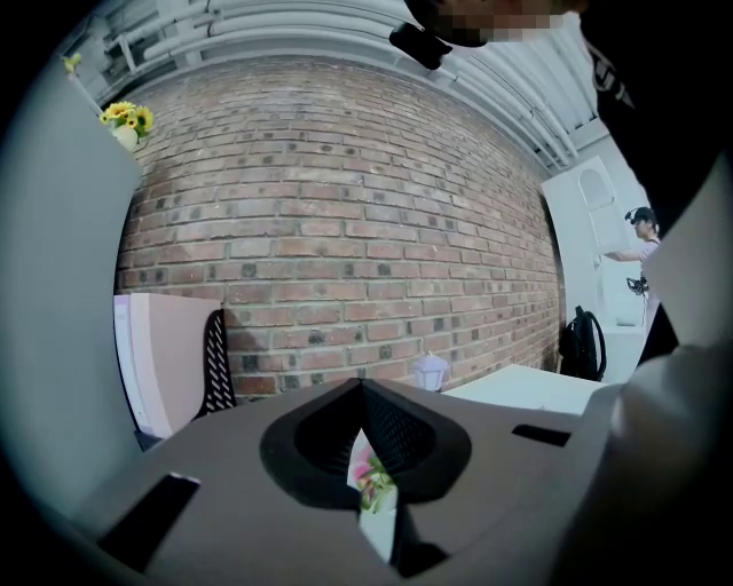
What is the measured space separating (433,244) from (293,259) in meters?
0.44

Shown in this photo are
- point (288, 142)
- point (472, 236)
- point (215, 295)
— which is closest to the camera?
point (215, 295)

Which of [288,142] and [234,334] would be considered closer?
[234,334]

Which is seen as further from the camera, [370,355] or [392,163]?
[392,163]

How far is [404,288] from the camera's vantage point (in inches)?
19.81

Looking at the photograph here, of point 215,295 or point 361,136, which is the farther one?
point 361,136

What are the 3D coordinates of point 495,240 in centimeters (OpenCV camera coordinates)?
(59.5, -23.1, 66.1)

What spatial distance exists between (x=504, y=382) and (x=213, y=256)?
102.4cm

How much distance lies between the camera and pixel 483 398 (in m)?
0.43

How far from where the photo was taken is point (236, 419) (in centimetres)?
4.6

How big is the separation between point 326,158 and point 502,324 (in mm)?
936

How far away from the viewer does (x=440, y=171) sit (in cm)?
59.9

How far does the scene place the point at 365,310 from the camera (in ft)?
1.52

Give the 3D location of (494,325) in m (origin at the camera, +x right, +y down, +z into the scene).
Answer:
(0.541, 0.143, 0.616)

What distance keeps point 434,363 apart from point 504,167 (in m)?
1.33

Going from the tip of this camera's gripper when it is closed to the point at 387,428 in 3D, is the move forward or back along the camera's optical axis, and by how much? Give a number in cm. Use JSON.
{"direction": "back", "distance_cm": 4.3}

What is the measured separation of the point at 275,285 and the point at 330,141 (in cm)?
51.3

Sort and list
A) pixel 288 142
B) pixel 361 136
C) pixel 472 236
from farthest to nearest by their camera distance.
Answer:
pixel 472 236 → pixel 361 136 → pixel 288 142

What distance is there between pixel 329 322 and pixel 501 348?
0.74 meters

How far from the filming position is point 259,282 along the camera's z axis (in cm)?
39.4

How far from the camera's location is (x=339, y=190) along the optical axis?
46.8 cm

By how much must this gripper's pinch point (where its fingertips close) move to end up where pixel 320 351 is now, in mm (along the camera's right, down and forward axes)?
(-121, 101, 311)

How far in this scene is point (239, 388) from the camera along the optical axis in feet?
1.16

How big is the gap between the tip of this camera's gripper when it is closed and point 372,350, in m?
0.37

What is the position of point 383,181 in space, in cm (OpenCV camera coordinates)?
(6.1, -36.5, 51.4)

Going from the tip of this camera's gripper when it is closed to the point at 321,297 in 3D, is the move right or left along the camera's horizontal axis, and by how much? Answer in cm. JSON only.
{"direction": "left", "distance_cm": 11.8}

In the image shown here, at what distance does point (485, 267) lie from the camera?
24.43 inches
